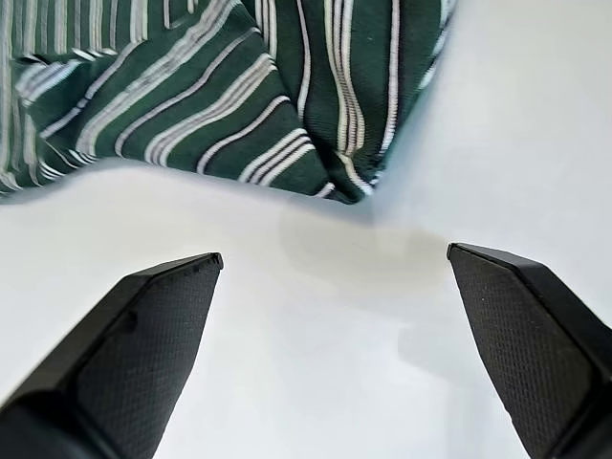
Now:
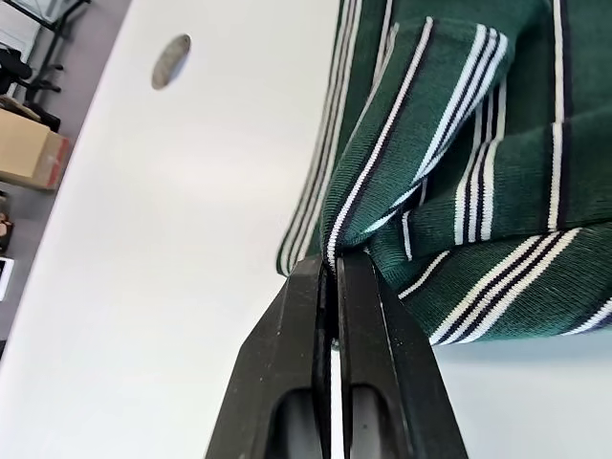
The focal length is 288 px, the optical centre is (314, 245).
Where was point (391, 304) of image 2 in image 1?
on the gripper
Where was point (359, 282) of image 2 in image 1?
on the gripper
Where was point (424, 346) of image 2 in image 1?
on the gripper
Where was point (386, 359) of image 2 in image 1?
on the gripper
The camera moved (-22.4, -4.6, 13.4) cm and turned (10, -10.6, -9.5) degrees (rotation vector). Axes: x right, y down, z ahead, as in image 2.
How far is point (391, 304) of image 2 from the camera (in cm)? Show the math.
In image 1: it moves with the camera, so can't triangulate
Depth: about 6.9 cm
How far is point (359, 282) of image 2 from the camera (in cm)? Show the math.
In image 1: it moves with the camera, so can't triangulate
Depth: about 7.3 cm
